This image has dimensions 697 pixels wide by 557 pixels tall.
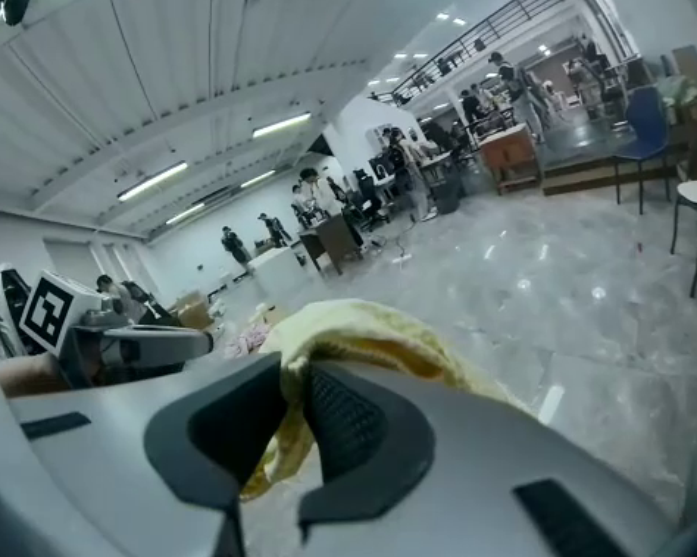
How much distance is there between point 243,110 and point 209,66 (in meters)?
1.278

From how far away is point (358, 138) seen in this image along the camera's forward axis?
15.155ft

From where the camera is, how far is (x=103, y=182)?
1815 mm

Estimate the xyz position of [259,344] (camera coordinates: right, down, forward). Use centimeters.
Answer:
(-53.2, 42.2, 129.4)

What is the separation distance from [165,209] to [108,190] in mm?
1639

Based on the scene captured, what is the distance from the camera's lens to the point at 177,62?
3.534 feet

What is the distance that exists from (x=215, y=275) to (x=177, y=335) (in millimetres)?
5003

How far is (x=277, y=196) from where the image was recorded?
4.794 meters

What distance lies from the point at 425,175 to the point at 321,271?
2.374 m

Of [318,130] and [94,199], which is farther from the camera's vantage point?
[318,130]

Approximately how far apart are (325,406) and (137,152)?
3.657m

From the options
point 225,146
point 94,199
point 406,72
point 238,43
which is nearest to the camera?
point 238,43

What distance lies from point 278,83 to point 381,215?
3174 mm

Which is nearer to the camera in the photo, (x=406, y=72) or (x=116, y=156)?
(x=116, y=156)

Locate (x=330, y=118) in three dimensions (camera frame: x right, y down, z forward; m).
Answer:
(-0.273, -3.514, 4.189)

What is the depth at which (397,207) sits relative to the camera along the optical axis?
4.721m

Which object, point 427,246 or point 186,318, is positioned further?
point 186,318

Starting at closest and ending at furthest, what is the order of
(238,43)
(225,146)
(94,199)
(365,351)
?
(365,351) < (238,43) < (94,199) < (225,146)

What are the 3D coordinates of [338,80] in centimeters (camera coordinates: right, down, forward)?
(-0.3, -348.7, 308.6)

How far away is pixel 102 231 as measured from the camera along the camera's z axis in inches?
104.04

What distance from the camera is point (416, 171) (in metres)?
3.269

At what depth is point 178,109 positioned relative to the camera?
1.693 metres

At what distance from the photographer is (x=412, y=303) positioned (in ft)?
6.010
